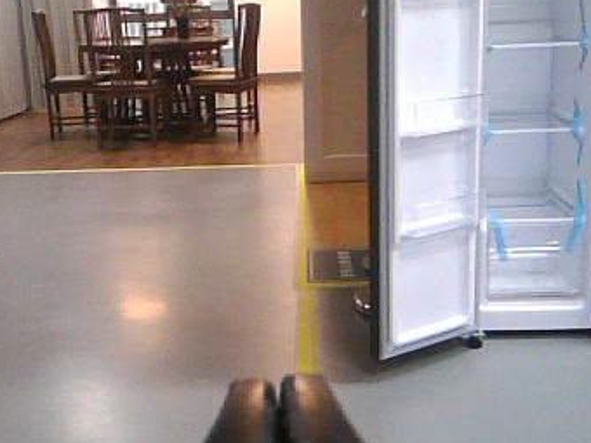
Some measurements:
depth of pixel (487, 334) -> 8.6 feet.
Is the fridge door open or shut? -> The fridge door is open.
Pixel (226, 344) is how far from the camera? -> 8.6 feet.
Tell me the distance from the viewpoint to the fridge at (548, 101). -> 9.5 feet.
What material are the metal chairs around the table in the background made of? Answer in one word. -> Wood.
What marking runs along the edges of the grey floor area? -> Yellow lines run along the edges of the grey floor.
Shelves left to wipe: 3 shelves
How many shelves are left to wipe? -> There are 3 shelves left to wipe.
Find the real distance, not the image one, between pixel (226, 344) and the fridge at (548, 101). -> 4.4 feet.
